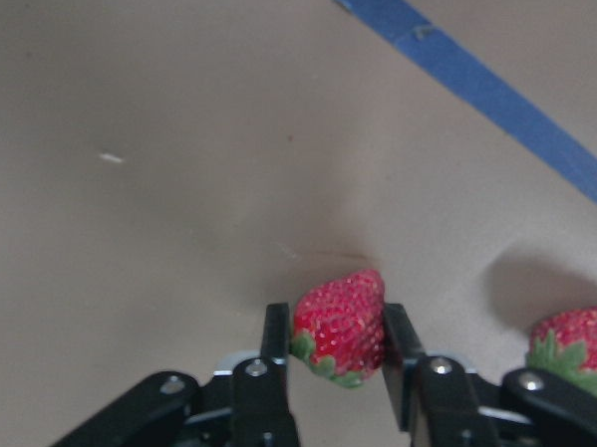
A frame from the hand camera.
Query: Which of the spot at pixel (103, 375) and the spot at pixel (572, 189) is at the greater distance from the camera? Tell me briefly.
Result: The spot at pixel (103, 375), by depth.
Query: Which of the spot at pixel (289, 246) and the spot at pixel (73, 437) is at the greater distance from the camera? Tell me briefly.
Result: The spot at pixel (289, 246), by depth.
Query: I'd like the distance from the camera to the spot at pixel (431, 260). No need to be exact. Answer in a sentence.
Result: That's 151 millimeters.
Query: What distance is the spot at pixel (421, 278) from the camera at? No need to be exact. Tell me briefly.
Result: Roughly 155 millimeters.
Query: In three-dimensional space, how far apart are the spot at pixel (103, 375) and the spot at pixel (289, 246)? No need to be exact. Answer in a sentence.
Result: That's roughly 89 millimeters.
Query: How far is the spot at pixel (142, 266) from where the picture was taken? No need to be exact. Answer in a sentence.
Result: Its depth is about 150 millimeters.
